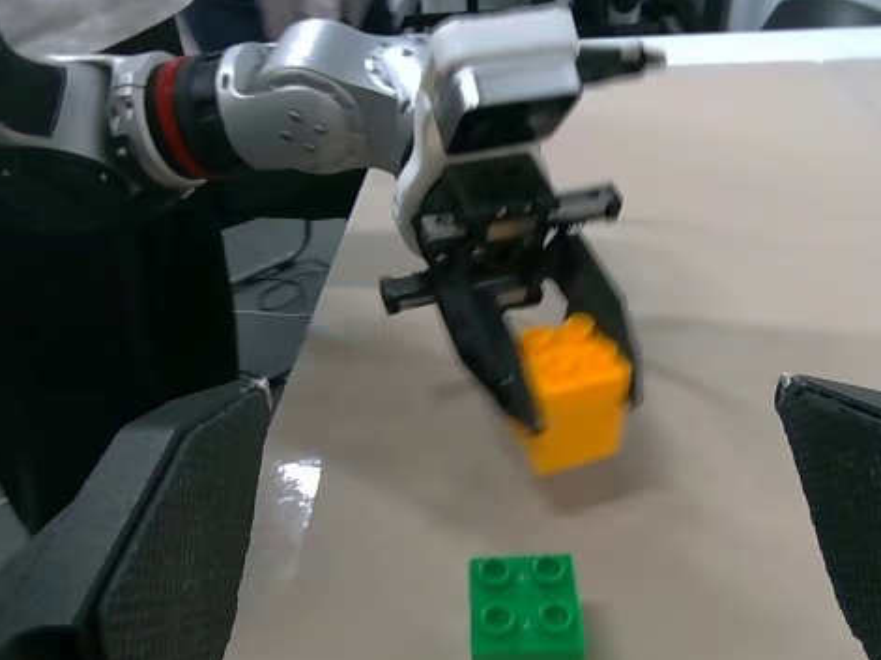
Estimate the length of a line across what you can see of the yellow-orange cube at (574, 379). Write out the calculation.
Real size ~ 5.6 cm
Edge pixels: (571, 465), (577, 314)
Size in pixels = sqrt((577 - 571)**2 + (465 - 314)**2) = 151 px
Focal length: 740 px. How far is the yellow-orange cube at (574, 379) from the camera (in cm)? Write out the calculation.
Distance = focal length * real size / size in pixels = 740 * 5.6 / 151 = 27.4 cm
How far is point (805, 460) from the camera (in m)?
0.10
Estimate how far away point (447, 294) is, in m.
0.28
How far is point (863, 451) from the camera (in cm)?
8.1
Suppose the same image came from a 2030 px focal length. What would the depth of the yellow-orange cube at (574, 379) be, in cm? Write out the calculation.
Distance = focal length * real size / size in pixels = 2030 * 5.6 / 151 = 75.3 cm
